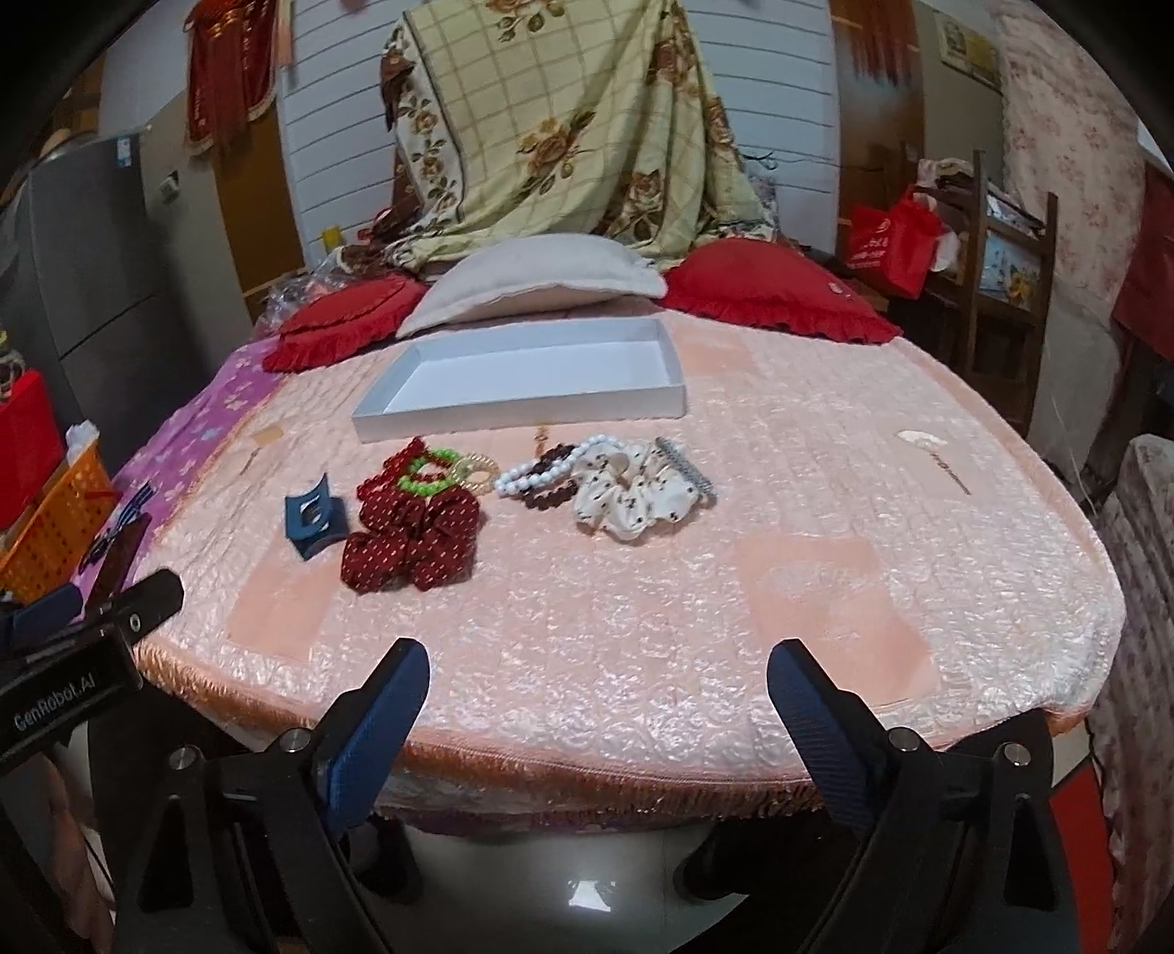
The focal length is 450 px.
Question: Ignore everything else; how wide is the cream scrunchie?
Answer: 71mm

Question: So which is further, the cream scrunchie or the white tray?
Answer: the white tray

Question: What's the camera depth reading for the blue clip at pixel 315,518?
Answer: 319mm

